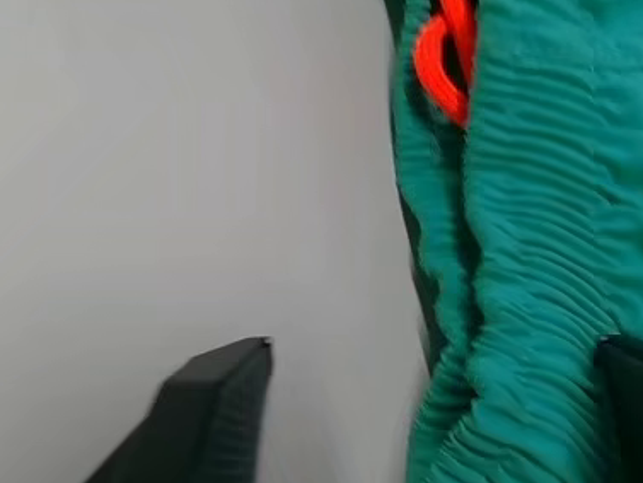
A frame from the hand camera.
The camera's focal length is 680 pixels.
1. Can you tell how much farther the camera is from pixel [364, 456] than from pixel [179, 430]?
about 28 mm
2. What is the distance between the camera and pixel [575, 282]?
about 100 mm
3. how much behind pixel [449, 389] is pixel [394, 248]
about 22 mm
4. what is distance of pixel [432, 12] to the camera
about 118 mm
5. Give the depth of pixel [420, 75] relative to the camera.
about 111 mm
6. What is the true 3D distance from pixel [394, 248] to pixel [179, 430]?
about 57 mm
